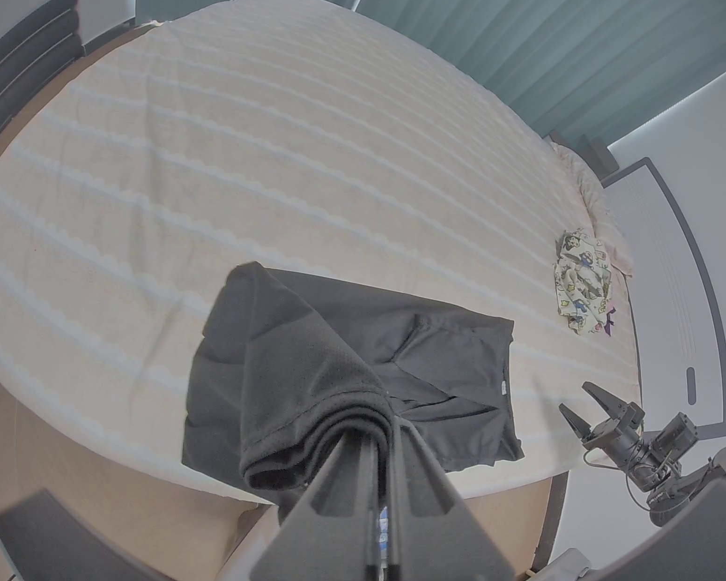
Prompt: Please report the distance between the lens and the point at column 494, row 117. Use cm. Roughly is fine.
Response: 72 cm

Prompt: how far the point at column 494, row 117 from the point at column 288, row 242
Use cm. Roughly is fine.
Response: 94 cm

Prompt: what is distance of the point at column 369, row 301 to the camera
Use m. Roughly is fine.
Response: 0.27 m

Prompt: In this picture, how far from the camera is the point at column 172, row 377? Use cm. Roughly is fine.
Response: 18 cm

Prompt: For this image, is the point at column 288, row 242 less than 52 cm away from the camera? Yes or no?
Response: yes

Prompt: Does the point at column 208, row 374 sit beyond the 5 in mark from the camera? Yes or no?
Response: yes

